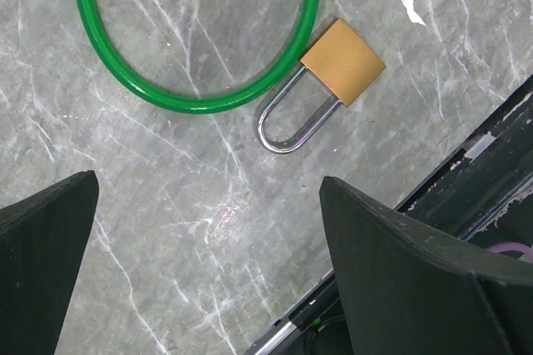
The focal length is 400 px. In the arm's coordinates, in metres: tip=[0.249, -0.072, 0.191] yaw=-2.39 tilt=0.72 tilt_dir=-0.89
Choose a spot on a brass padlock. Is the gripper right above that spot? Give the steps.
Brass padlock: pixel (343, 61)
Going straight down, the gripper lands at: (203, 120)
Error right in the picture ≈ 0.109 m
Error up in the picture ≈ 0.049 m
Picture right, in the arm's axes = (cos(yaw), sin(yaw)) = (cos(-2.39), sin(-2.39)) = (-0.731, -0.683)
Picture up, in the arm's axes = (-sin(yaw), cos(yaw)) = (0.683, -0.731)
Move = error right × picture right + error up × picture up = 0.109 × (-0.731, -0.683) + 0.049 × (0.683, -0.731) = (-0.046, -0.110) m
New position = tip + move = (0.249, -0.072) + (-0.046, -0.110) = (0.203, -0.182) m
Length of the move = √((-0.046)² + (-0.110)²) = 0.119 m
Lined up (within 0.02 m)? 0.119 ≥ 0.02, so no
